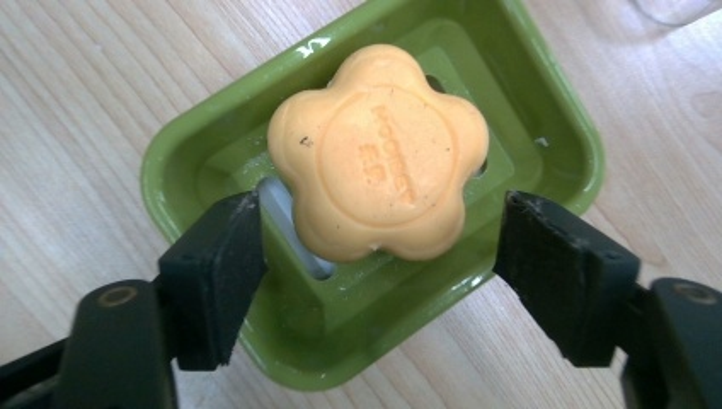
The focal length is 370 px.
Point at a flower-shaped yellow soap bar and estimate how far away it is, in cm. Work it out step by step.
Location: (380, 140)
Opposite edges: (296, 223), (469, 104)
Span in pixels = √((469 - 296)² + (223 - 104)²) = 210 px
True span ≈ 5.1 cm
Distance = focal length × true span / span in pixels = 370 × 5.1 / 210 = 9.0 cm
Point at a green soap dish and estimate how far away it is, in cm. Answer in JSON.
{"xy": [322, 328], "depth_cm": 13.0}
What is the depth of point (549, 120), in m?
0.11
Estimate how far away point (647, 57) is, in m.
0.16
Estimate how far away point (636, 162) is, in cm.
15.8
